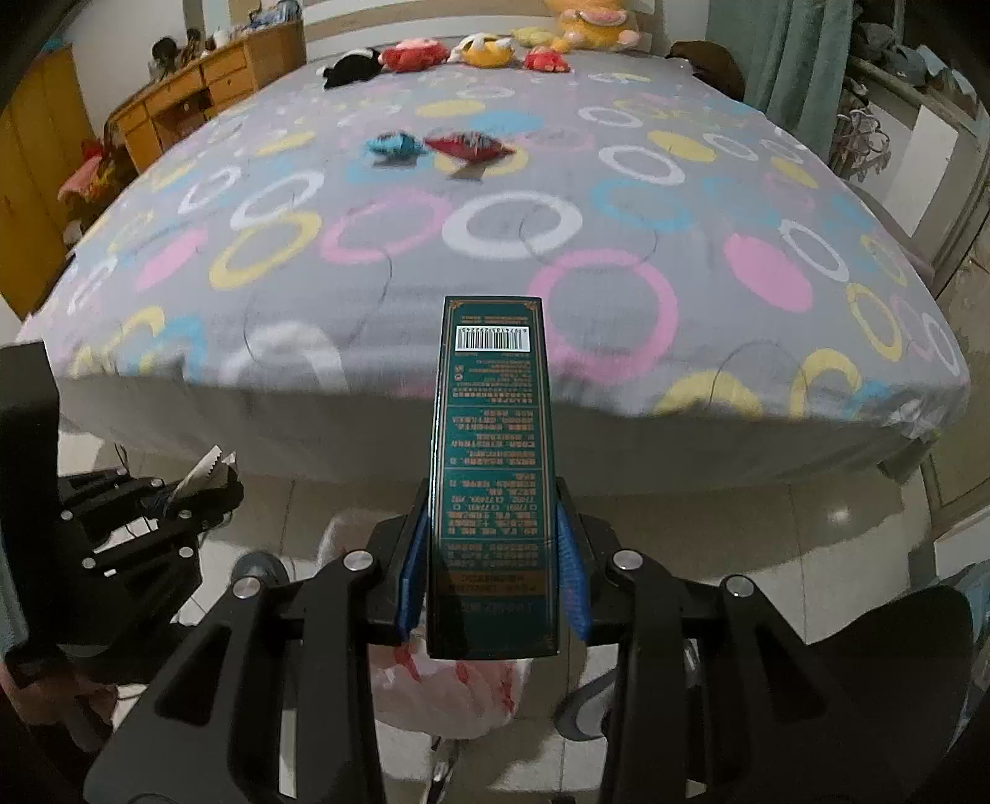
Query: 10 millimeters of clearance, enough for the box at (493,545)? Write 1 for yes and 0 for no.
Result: 0
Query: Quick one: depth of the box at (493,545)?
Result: 9.3 centimeters.
